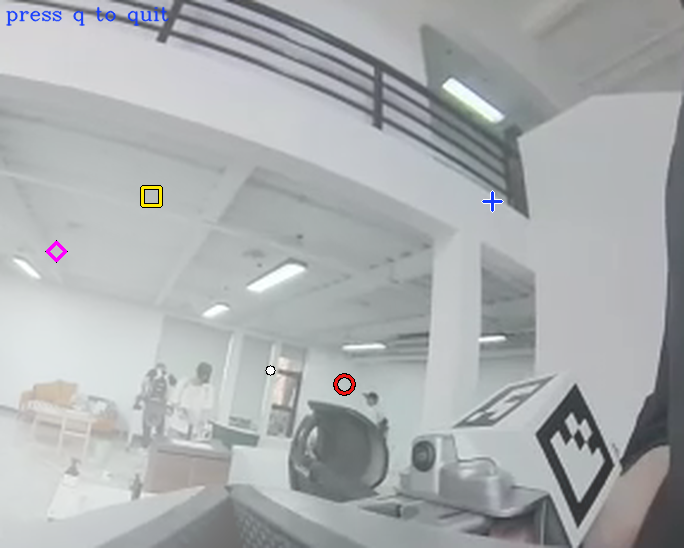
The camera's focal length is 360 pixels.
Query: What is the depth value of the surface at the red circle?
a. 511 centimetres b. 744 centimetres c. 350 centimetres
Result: a. 511 centimetres
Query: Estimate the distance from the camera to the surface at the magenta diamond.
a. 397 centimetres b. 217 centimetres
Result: a. 397 centimetres
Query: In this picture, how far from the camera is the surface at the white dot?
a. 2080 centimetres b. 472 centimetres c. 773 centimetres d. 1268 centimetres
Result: b. 472 centimetres
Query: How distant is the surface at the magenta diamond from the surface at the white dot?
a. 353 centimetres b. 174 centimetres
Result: a. 353 centimetres
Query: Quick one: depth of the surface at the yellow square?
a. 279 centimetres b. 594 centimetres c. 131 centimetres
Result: a. 279 centimetres
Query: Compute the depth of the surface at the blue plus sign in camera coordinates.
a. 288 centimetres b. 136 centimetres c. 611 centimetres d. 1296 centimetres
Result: a. 288 centimetres
